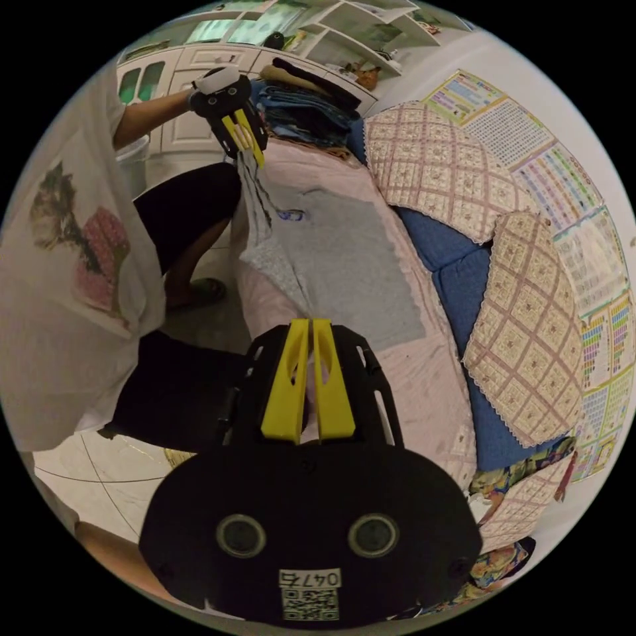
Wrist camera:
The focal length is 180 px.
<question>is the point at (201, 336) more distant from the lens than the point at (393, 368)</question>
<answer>Yes</answer>
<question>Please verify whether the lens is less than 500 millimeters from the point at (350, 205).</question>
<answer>No</answer>
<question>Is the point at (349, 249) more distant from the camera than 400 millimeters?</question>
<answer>Yes</answer>
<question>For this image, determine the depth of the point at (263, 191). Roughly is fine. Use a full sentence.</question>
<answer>Looking through the camera, the point at (263, 191) is about 460 millimeters away.</answer>
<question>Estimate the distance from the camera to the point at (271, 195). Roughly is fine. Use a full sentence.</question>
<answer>Looking through the camera, the point at (271, 195) is about 454 millimeters away.</answer>
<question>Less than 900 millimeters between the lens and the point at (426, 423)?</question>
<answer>Yes</answer>
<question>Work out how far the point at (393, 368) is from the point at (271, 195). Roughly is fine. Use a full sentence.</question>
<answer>The real-world distance between the point at (393, 368) and the point at (271, 195) is approximately 600 millimeters.</answer>
